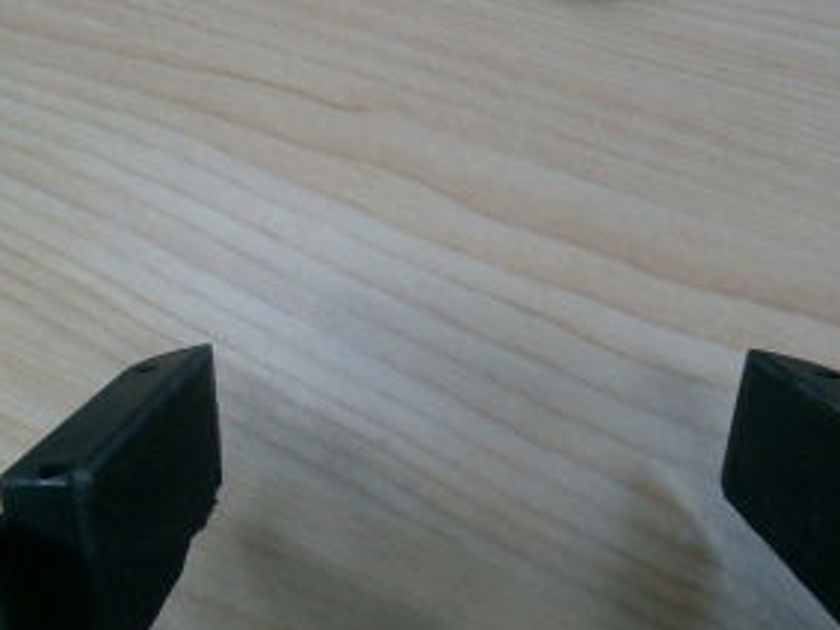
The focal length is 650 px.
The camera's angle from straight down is 32°.
